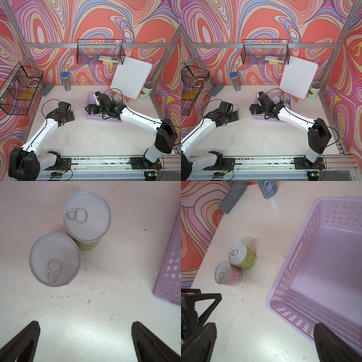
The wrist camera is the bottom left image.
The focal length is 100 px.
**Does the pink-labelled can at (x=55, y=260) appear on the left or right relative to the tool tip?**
left

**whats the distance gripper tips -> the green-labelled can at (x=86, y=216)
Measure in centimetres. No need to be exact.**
14 cm

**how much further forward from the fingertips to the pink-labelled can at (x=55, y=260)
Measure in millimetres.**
77 mm

